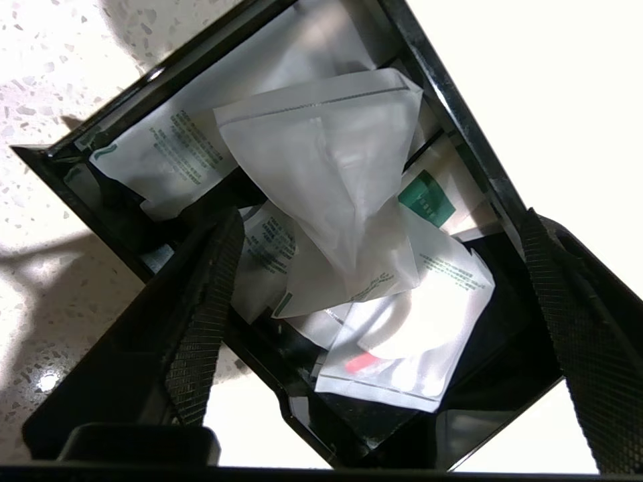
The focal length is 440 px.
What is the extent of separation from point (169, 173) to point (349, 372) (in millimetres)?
109

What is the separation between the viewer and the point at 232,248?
5.17 inches

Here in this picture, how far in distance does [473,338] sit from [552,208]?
0.087 m

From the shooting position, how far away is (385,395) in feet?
0.632

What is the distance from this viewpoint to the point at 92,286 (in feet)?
0.656

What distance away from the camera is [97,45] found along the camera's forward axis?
0.180m

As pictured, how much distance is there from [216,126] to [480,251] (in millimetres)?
129

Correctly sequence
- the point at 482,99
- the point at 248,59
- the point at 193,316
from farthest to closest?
the point at 248,59
the point at 482,99
the point at 193,316

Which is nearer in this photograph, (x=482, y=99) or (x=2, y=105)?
(x=482, y=99)

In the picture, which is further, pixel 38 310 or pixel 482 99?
pixel 38 310

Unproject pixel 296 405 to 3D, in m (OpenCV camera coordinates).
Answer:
(-0.010, 0.066, 0.176)

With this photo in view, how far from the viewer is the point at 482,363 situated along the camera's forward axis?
0.222 meters

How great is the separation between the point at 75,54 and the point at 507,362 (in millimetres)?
236

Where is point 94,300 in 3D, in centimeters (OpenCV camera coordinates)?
(-10.1, 2.7, 20.2)

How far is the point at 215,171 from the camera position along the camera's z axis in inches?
6.80

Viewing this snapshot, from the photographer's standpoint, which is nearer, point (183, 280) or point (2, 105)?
point (183, 280)

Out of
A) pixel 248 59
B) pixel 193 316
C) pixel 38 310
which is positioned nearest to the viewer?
pixel 193 316

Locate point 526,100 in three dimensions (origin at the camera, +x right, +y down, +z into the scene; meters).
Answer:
(0.071, -0.049, 0.148)

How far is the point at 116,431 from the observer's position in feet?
0.229

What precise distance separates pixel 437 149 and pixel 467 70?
1.74 inches

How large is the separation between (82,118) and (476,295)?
0.579 ft

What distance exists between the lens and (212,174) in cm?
17.3

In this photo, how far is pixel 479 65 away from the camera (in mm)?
142
